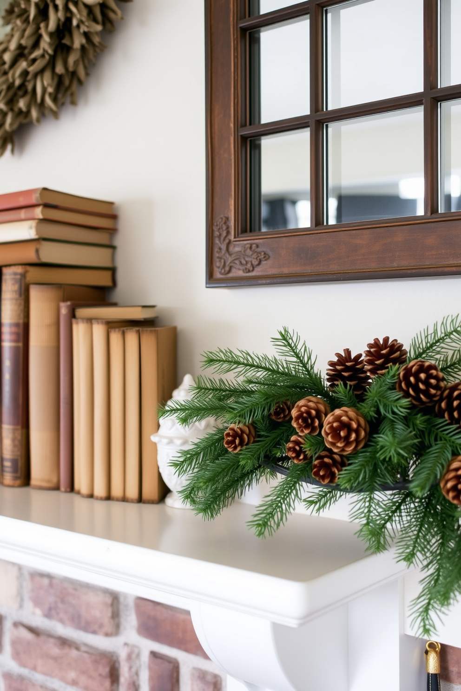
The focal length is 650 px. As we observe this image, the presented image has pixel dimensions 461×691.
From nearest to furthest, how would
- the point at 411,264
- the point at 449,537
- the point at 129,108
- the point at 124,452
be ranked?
the point at 449,537 < the point at 411,264 < the point at 124,452 < the point at 129,108

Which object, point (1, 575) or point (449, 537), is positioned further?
point (1, 575)

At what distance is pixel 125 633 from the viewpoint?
0.96 meters

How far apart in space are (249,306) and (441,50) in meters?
0.36

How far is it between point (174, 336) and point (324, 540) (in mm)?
341

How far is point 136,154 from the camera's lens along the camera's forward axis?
0.96 m

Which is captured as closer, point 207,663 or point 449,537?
point 449,537

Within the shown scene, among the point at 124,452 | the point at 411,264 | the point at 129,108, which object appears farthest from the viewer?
the point at 129,108

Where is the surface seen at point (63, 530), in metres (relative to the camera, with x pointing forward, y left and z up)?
(0.70, 0.18, -0.20)

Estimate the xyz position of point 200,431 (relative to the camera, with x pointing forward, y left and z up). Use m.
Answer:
(0.77, 0.03, -0.10)

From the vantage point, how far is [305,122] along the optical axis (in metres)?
0.77

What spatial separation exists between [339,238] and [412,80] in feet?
0.61

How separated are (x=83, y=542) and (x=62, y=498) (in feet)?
0.60

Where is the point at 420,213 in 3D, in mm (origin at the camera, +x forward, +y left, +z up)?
(692, -203, 141)

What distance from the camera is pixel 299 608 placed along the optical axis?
526mm

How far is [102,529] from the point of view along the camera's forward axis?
703 mm

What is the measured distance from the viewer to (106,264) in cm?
97

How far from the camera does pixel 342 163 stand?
755mm

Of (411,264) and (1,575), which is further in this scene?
(1,575)

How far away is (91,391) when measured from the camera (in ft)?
2.77

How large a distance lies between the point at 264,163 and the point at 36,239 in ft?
1.06

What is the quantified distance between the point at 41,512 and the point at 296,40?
652 mm

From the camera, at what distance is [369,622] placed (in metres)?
0.74
